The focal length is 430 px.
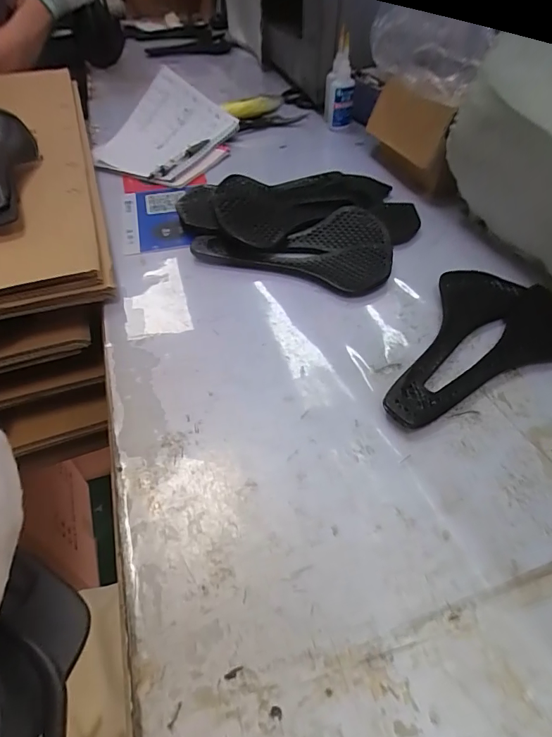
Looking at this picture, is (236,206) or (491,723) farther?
(236,206)

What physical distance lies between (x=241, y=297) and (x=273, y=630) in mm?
304

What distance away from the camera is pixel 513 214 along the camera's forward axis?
0.463 metres

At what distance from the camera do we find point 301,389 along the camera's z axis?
0.369 metres

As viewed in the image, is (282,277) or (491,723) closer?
(491,723)

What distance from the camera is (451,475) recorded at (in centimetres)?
31.1

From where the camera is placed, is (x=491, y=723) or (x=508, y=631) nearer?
(x=491, y=723)

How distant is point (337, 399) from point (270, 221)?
24.4cm

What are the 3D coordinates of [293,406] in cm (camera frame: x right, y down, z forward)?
(1.5, 3.2, 35.6)

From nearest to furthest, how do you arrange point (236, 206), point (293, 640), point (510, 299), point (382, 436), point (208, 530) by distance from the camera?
1. point (293, 640)
2. point (208, 530)
3. point (382, 436)
4. point (510, 299)
5. point (236, 206)

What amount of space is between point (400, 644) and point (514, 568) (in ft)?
0.292

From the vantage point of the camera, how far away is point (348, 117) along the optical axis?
72.3cm

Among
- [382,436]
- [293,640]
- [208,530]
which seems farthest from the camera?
[382,436]

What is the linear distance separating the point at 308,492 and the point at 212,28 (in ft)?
4.237

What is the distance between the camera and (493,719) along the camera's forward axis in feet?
0.723

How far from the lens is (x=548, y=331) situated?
1.297 feet

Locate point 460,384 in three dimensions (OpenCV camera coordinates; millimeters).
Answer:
(152, 13, 353)

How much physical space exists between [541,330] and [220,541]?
1.110 ft

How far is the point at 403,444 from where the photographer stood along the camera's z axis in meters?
0.331

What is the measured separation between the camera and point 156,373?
386 millimetres

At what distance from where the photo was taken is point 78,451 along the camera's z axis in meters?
0.604

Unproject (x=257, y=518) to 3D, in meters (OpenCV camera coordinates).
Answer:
(-0.013, 0.102, 0.293)

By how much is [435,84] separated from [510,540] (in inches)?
20.18
